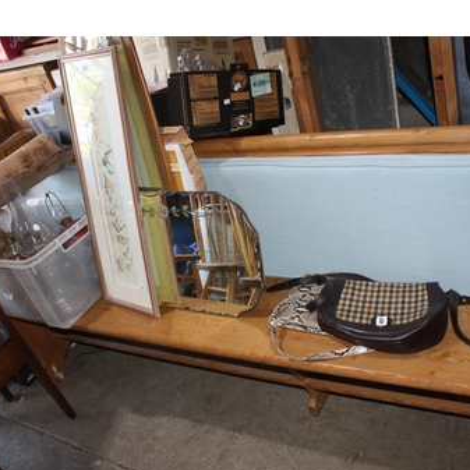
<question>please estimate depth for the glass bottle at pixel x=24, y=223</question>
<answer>1.75 m.</answer>
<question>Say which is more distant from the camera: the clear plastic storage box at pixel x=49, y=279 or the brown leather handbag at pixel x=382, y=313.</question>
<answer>The clear plastic storage box.</answer>
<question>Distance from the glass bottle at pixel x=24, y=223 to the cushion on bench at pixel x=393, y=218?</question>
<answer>1.02 m.</answer>
